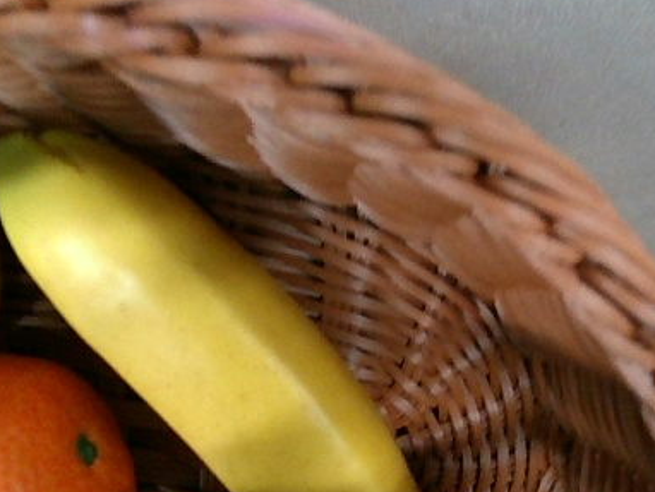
Prompt: From this vantage point, how far off is pixel (429, 477) in inches? Digits only.
Response: 7.0

Prompt: Tell me how far into the scene pixel (612, 242) sits, measured from the camera. I need it in inches. Digits only.
Response: 4.0

Prompt: Please compare pixel (487, 242) and pixel (297, 369) and say which is nearer to the camera.
Response: pixel (487, 242)

Prompt: Measure pixel (429, 477) to pixel (542, 254), straight line. I need it in inches. Digits only.
Response: 3.9

Prompt: distance from camera to pixel (542, 254) in inches? Digits only.
Response: 4.0

Prompt: Pixel (606, 158) — depth in inches? Digits only.
Response: 6.3

